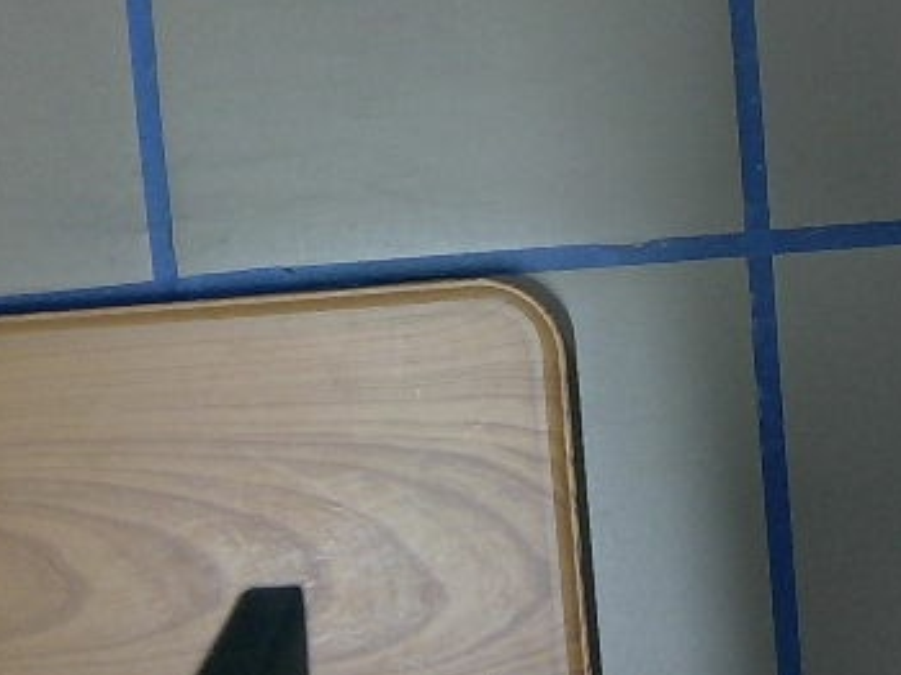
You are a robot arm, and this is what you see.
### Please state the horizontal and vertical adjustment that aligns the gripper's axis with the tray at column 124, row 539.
Move 19.8 centimeters left and 12.6 centimeters down.

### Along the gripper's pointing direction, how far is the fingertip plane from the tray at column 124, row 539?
Roughly 32.3 centimeters.

